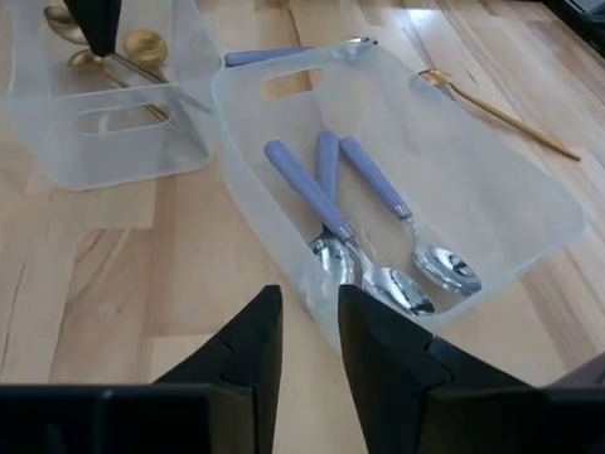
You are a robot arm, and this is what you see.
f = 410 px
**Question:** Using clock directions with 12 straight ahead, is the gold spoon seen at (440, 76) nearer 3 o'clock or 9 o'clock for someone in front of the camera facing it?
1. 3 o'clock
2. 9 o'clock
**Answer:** 2

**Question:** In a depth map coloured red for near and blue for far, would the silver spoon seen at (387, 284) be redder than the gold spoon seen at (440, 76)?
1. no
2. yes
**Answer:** 2

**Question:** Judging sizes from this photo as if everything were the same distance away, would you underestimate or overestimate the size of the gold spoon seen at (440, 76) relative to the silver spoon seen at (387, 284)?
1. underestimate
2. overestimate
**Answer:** 1

